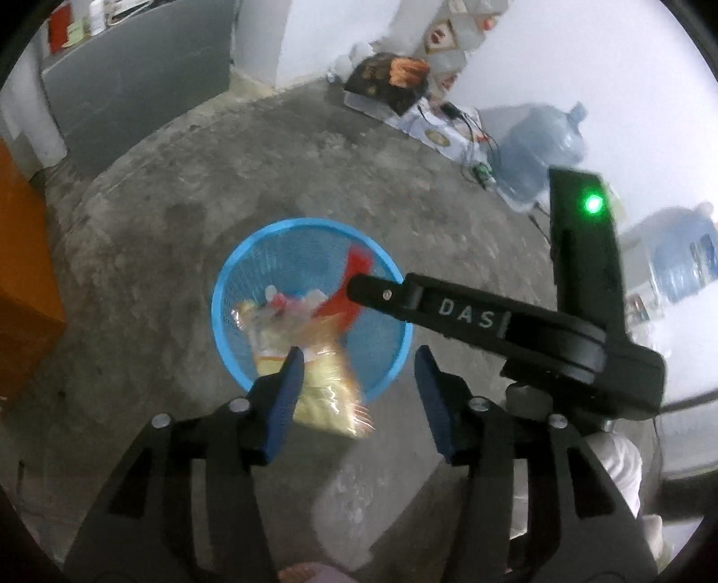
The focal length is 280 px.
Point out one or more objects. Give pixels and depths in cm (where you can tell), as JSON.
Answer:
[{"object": "blurred yellow wrapper", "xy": [328, 395]}, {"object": "blue basket", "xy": [310, 305]}, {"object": "concrete floor", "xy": [180, 189], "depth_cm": 53.7}]

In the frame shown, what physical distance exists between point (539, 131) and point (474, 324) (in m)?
0.963

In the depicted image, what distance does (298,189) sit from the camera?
0.635 meters

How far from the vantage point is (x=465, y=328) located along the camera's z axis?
8.8cm

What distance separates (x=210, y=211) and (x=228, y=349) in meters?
0.411

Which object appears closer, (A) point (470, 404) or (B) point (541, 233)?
(A) point (470, 404)

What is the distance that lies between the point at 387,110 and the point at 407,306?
89.4 cm

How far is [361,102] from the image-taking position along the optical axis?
2.517 feet

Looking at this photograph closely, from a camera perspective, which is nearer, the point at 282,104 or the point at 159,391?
the point at 159,391

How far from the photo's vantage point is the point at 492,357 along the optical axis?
2.121 feet

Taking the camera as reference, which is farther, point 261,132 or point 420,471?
point 261,132

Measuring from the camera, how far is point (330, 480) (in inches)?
17.29

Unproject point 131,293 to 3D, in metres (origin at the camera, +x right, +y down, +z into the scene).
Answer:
(-0.477, 0.017, 0.430)

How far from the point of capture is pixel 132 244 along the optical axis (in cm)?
45.8

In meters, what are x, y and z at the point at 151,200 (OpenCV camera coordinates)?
(-0.507, -0.207, 0.503)

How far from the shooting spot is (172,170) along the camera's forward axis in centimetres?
54.5

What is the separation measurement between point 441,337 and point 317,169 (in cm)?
52.5

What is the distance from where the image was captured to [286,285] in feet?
1.600
